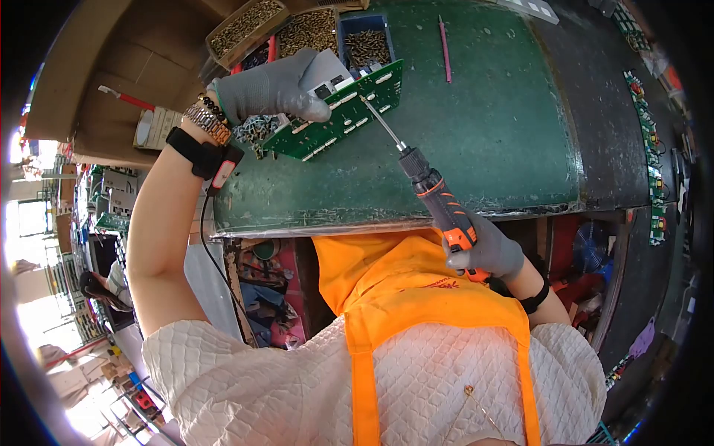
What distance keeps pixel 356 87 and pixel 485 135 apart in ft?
0.84

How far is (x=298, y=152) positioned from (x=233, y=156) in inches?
3.95

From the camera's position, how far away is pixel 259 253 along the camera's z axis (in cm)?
70.7

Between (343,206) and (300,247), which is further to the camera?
(300,247)

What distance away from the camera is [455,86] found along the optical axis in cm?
34.4

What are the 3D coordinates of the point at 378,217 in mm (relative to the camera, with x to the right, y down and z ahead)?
(35, 5, 382)

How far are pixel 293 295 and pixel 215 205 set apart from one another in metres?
0.55

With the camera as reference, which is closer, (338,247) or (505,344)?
(505,344)

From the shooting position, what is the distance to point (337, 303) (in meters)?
0.52

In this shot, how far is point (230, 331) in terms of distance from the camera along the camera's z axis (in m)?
0.46

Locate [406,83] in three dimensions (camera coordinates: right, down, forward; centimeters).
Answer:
(9.0, -23.8, 35.9)

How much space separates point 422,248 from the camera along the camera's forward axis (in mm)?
488

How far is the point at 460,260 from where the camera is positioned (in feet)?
0.88

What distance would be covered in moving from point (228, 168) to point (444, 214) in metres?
0.28

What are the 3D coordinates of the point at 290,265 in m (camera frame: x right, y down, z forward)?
(-0.257, 0.195, 0.836)

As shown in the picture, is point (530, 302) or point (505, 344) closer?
point (505, 344)

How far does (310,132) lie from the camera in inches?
11.19

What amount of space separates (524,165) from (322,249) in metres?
0.47

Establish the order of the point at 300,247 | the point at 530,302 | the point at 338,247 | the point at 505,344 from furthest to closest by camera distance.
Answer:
the point at 300,247 → the point at 338,247 → the point at 530,302 → the point at 505,344

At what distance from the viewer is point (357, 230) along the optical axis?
39.4 centimetres

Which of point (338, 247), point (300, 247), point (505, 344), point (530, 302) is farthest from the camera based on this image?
point (300, 247)

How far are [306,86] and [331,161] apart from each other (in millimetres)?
159

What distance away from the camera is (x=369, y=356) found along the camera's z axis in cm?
18.7
